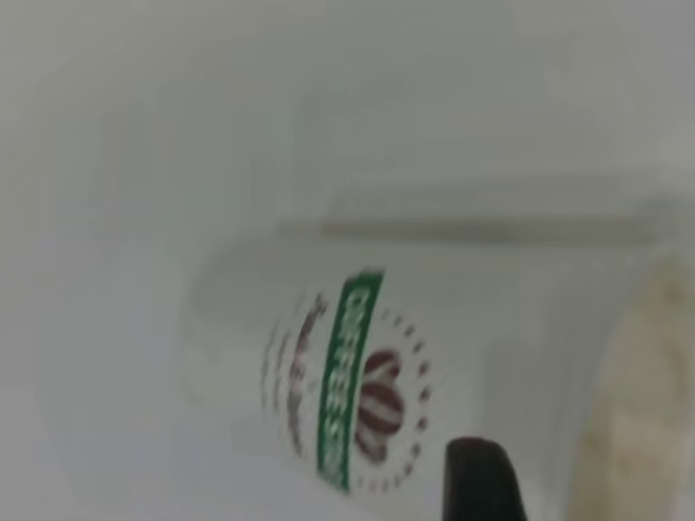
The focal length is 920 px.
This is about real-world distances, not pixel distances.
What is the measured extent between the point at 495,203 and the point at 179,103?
0.384 feet

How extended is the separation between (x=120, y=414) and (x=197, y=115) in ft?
0.402

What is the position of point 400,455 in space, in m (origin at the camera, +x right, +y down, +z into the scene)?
(0.012, 0.043, 0.202)

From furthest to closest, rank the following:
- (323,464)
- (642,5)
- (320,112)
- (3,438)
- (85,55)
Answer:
(3,438)
(85,55)
(320,112)
(642,5)
(323,464)

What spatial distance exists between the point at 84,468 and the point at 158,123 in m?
0.147

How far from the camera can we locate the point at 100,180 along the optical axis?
1.119 ft

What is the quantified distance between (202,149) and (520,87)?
0.112m

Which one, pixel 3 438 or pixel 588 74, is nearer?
pixel 588 74

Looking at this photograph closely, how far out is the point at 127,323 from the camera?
0.347 meters

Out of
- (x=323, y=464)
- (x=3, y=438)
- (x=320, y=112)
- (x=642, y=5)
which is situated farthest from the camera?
(x=3, y=438)

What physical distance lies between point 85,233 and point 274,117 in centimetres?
9.6

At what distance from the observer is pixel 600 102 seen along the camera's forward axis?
0.826 ft

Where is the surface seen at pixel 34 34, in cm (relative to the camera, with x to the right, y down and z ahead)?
(-11.5, -8.3, 34.5)

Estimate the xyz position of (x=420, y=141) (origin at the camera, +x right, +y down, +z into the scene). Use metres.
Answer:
(0.022, -0.035, 0.278)

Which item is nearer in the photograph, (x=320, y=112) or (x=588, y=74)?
(x=588, y=74)

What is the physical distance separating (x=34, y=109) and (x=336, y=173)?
0.131 meters

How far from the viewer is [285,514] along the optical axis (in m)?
0.327

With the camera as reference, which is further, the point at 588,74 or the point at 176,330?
the point at 176,330

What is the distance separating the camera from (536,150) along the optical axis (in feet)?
0.860

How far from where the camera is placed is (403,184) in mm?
283

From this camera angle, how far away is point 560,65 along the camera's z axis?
0.837ft

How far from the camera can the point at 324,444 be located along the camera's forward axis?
0.218m

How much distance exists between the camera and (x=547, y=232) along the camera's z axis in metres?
0.264
